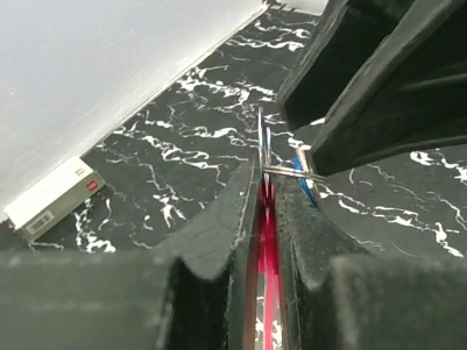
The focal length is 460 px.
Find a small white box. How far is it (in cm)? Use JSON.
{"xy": [73, 181], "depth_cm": 59.2}
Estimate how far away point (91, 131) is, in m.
0.714
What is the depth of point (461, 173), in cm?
49.1
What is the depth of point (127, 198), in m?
0.591
